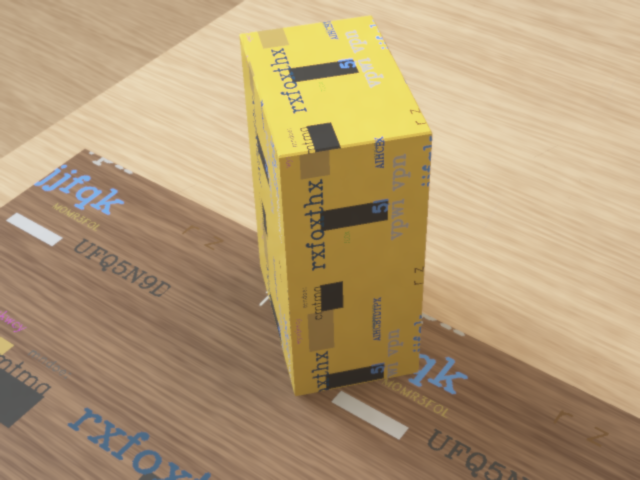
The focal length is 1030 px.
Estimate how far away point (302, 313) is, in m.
0.46
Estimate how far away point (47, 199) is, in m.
0.61
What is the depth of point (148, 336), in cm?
53.0
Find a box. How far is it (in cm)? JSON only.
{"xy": [338, 199], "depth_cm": 42.0}
